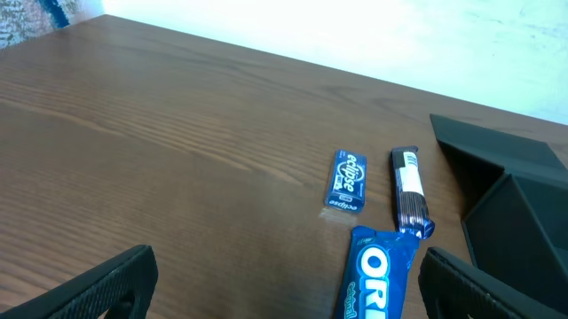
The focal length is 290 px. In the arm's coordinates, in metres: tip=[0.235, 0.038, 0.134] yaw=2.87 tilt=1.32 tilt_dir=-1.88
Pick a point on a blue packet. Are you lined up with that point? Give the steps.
Blue packet: pixel (383, 249)
Where the gripper would land if lowered straight down: below the picture
Offset right in the picture ≈ 0.098 m
Offset up in the picture ≈ 0.080 m
Picture right, in the arm's axes = (cos(yaw), sin(yaw)) = (cos(2.87), sin(2.87)) = (-0.963, 0.268)
Picture up, in the arm's axes = (-sin(yaw), cos(yaw)) = (-0.268, -0.963)
Move = offset right · picture right + offset up · picture up = 0.098 · (-0.963, 0.268) + 0.080 · (-0.268, -0.963) = (-0.116, -0.051) m
Goal = tip + move = (0.235, 0.038) + (-0.116, -0.051) = (0.119, -0.013) m
Distance to move = √((-0.116)² + (-0.051)²) = 0.127 m
Lined up (within 0.02 m)? 0.127 ≥ 0.02, so no
